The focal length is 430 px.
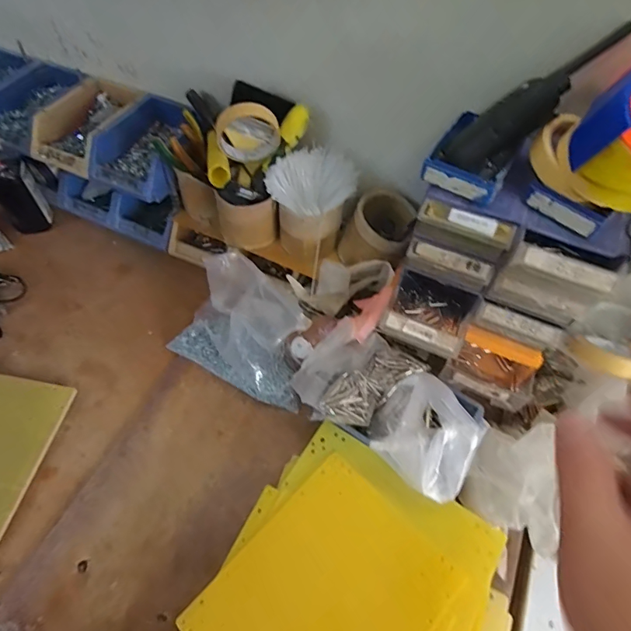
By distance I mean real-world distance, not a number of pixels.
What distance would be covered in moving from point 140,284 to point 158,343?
0.12m

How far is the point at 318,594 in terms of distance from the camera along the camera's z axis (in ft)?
1.56

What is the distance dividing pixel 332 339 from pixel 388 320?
0.07 metres

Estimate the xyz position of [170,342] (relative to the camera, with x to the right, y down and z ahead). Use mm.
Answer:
(-226, 42, 675)

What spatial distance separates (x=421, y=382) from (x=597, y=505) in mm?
332

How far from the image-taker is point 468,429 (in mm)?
493

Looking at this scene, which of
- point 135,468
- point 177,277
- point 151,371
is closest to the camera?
point 135,468

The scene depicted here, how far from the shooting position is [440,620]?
1.458 ft

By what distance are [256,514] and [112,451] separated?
23.2cm

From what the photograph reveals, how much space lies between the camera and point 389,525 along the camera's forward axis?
1.652 feet

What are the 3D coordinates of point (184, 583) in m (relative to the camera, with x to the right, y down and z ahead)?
(-0.154, 0.315, 0.510)

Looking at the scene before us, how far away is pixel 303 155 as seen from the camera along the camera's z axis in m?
0.64

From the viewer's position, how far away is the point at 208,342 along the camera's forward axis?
68.2cm

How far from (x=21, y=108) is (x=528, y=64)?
81.7 centimetres

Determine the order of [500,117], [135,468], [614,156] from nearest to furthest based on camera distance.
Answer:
1. [614,156]
2. [500,117]
3. [135,468]

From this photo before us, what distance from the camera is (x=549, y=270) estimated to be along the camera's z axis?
0.43 meters

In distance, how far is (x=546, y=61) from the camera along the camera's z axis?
0.52 metres

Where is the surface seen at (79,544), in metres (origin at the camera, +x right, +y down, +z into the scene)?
(-0.290, 0.282, 0.533)

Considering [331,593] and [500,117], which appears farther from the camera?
[331,593]

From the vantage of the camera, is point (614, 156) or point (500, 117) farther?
point (500, 117)

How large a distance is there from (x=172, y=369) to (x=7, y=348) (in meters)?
0.27

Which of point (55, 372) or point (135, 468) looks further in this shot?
point (55, 372)

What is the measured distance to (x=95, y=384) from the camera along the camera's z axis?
64.7 centimetres
